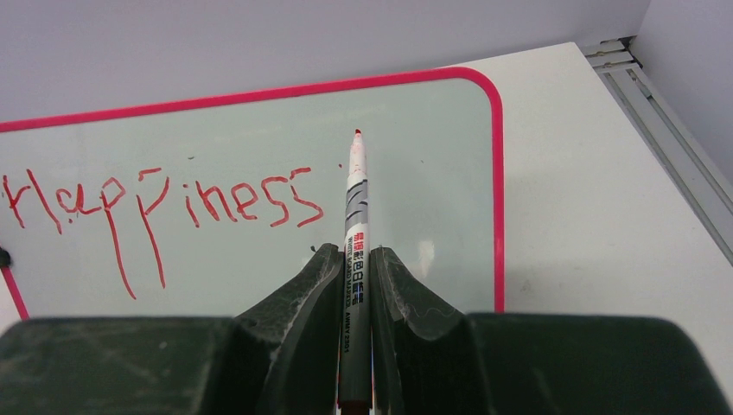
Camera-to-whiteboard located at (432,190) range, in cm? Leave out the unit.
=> 22.2
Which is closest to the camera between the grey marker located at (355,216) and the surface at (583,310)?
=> grey marker located at (355,216)
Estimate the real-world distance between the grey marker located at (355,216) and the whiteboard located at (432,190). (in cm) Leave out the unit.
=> 8.8
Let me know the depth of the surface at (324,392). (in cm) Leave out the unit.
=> 7.9
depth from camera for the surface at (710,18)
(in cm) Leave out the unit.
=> 44.2
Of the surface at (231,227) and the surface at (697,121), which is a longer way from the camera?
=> surface at (697,121)
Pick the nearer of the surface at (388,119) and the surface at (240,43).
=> surface at (388,119)
